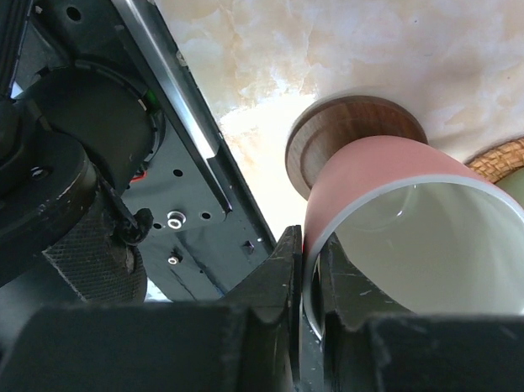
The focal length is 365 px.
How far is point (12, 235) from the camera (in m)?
0.10
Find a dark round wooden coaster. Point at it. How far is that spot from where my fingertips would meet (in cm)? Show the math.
Where the fingertips would meet: at (310, 238), depth ≈ 14.9 cm
Dark round wooden coaster: at (344, 133), depth ≈ 21.5 cm
Ahead = object depth − fingertip depth = 21.5 − 14.9 = 6.6 cm
Right of the fingertips ≈ 2.0 cm
Down from the fingertips ≈ -5.3 cm
Distance = √(ahead² + right² + down²) = √(6.6² + 2.0² + (-5.3)²) = 8.7 cm
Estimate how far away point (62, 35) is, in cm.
18.2
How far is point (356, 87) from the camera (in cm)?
20.2
